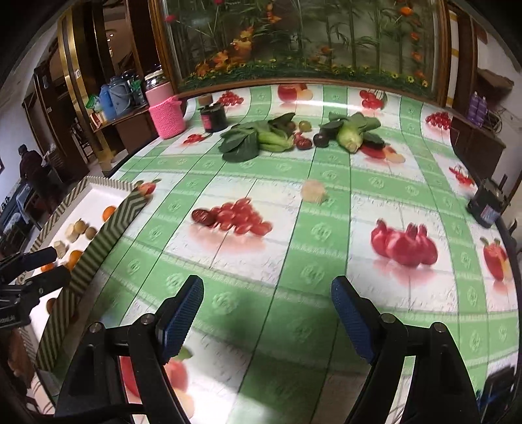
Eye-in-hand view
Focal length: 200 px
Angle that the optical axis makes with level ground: 45 degrees
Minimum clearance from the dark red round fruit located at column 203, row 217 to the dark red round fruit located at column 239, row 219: 2.2 cm
